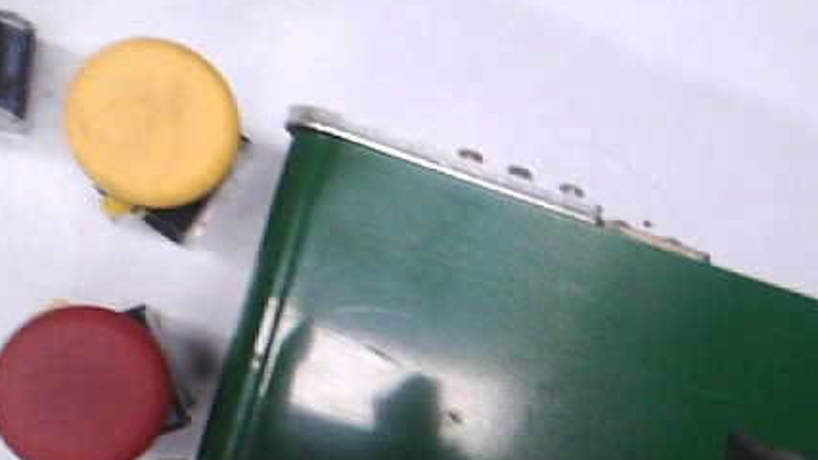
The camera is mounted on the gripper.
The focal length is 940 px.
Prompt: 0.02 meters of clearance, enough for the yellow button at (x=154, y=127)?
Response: No

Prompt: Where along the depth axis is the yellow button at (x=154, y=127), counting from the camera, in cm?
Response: 22 centimeters

